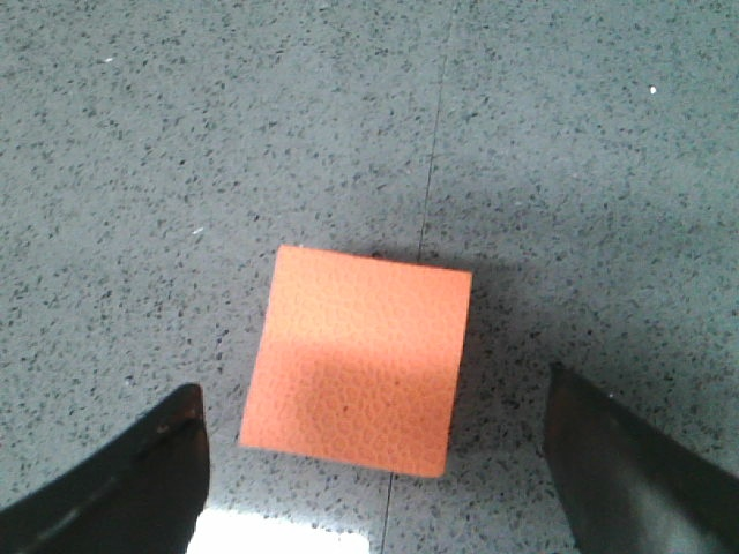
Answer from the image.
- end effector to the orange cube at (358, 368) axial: 5 centimetres.
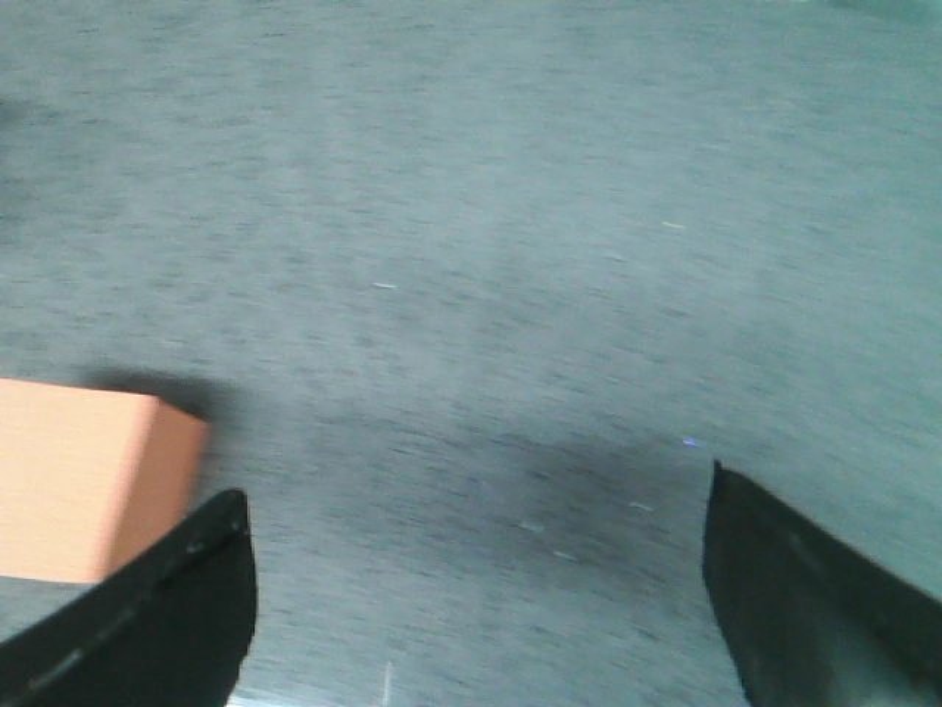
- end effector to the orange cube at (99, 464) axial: 10 centimetres.
